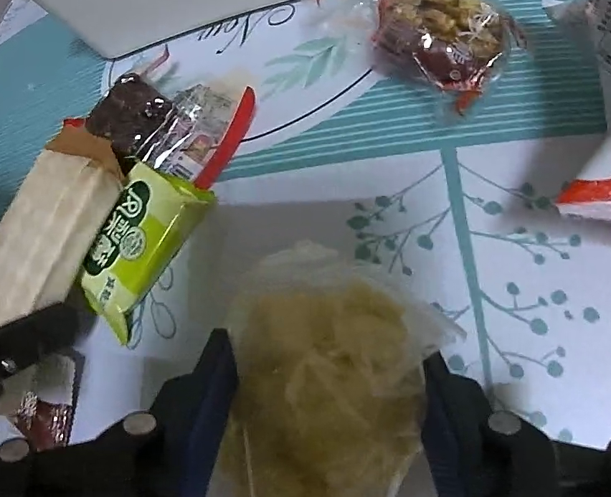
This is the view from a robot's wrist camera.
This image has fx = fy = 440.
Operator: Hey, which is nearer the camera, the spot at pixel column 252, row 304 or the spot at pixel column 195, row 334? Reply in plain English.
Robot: That would be the spot at pixel column 252, row 304.
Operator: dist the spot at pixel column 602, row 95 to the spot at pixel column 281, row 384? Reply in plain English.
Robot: Approximately 15.6 cm.
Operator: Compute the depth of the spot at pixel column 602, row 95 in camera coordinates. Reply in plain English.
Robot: Its depth is about 13.6 cm.
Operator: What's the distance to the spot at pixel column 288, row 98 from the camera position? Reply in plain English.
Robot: It's 18.2 cm away.
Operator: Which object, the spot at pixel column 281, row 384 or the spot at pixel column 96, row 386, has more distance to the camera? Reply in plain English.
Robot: the spot at pixel column 96, row 386
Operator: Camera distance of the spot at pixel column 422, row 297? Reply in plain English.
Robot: The depth is 13.8 cm.
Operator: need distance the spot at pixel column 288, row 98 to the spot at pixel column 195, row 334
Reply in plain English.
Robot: Somewhere around 10.5 cm.
